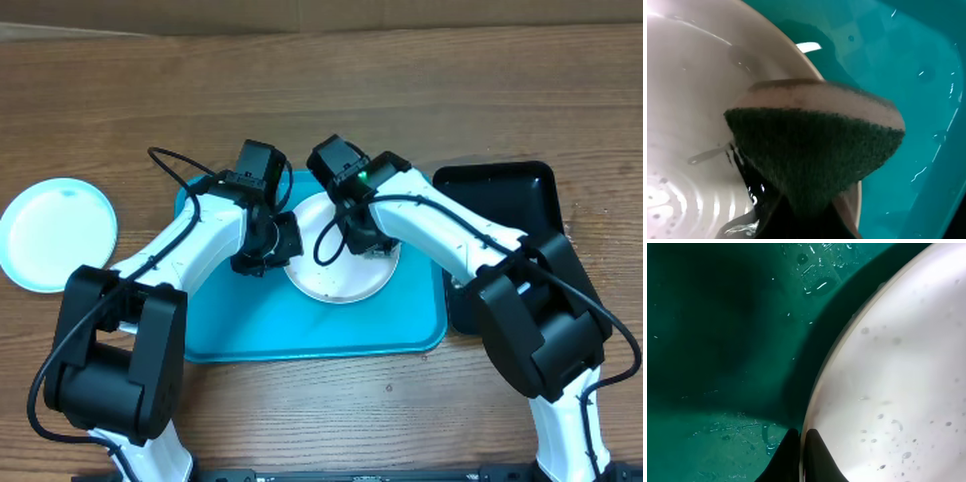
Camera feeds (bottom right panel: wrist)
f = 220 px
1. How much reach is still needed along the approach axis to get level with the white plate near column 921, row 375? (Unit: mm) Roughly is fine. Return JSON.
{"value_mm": 25}
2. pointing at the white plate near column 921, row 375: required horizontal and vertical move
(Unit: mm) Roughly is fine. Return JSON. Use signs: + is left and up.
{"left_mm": -62, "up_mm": 18}
